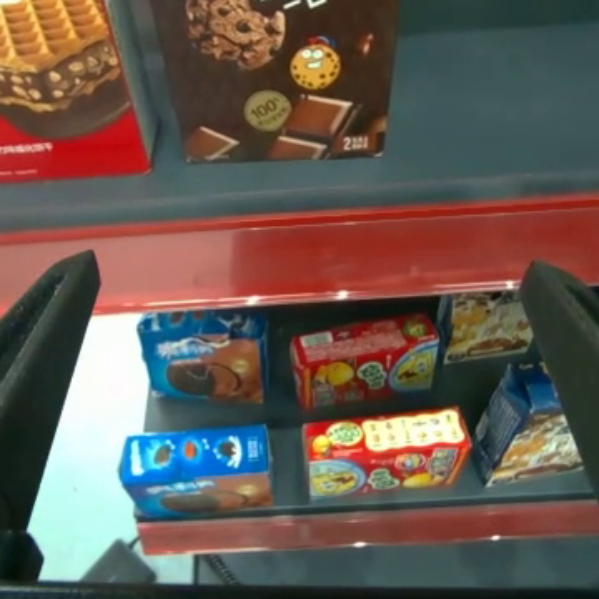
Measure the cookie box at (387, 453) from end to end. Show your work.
True size ≈ 14.1 cm
Edges: (308, 462), (470, 444)
Apparent size = sqrt((470 - 308)^2 + (462 - 444)^2) = 163 px
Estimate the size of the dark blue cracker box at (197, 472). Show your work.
True size ≈ 12.6 cm
Edges: (120, 478), (268, 468)
Apparent size = sqrt((268 - 120)^2 + (478 - 468)^2) = 148 px
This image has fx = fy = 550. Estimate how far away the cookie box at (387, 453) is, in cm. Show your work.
Distance = focal length * true size / apparent size = 550 * 14.1 / 163 = 47.6 cm
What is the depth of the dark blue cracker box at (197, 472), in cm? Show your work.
Distance = focal length * true size / apparent size = 550 * 12.6 / 148 = 46.8 cm
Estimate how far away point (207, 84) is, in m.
0.21
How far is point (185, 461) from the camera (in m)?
0.47
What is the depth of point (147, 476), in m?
0.46
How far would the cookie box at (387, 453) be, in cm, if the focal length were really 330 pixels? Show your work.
Distance = focal length * true size / apparent size = 330 * 14.1 / 163 = 28.5 cm
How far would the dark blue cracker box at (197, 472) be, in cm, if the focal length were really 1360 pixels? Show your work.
Distance = focal length * true size / apparent size = 1360 * 12.6 / 148 = 115.8 cm
